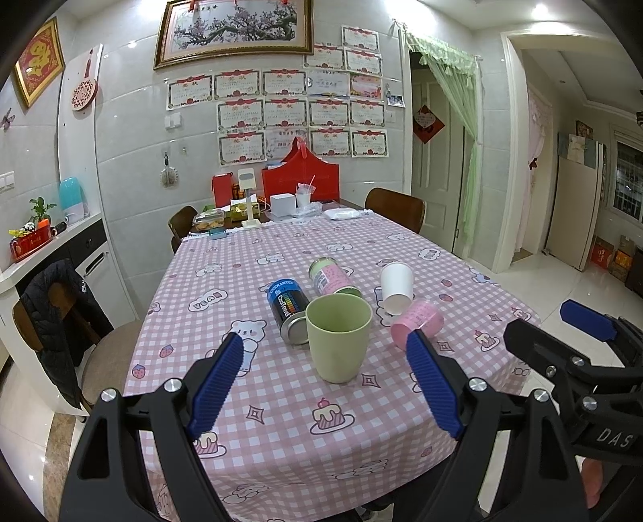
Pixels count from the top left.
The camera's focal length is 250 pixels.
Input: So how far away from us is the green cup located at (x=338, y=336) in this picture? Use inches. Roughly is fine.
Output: It's 10 in away.
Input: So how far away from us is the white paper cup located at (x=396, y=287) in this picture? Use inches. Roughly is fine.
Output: It's 17 in away.
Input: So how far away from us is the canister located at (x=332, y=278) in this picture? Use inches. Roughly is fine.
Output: It's 17 in away.
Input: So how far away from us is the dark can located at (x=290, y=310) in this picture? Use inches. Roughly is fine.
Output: It's 14 in away.
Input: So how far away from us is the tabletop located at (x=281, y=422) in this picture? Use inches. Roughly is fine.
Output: It's 10 in away.
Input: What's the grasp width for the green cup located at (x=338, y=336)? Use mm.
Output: Looks like 71 mm.
